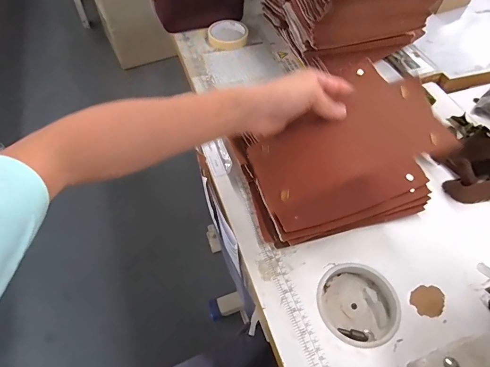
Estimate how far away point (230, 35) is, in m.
0.750
